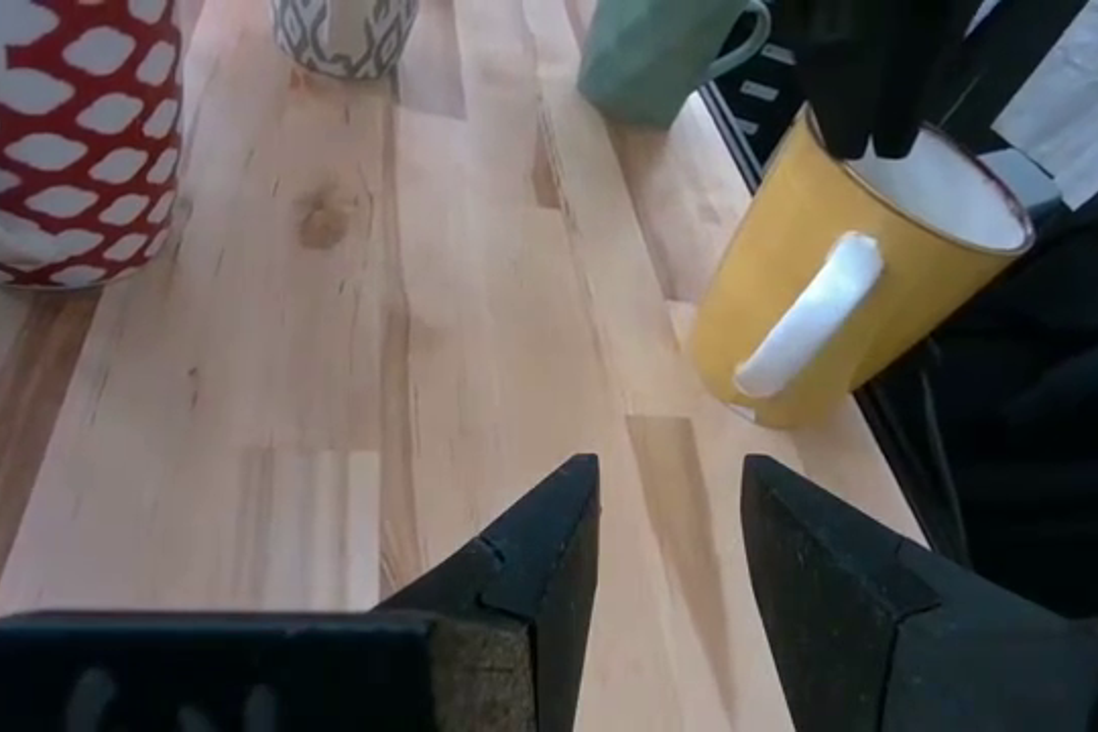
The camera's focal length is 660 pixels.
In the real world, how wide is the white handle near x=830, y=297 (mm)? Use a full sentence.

The real-world width of the white handle near x=830, y=297 is close to 17 mm.

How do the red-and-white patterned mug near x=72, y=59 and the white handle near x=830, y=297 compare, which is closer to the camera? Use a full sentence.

Comparing the red-and-white patterned mug near x=72, y=59 and the white handle near x=830, y=297, the smaller distance from the camera belongs to the red-and-white patterned mug.

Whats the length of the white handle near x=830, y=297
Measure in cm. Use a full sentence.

At its longest, the white handle near x=830, y=297 measures roughly 6.8 cm.

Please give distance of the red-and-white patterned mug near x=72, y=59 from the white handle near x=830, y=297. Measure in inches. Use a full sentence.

The Euclidean distance from the red-and-white patterned mug near x=72, y=59 to the white handle near x=830, y=297 measures 8.4 in.

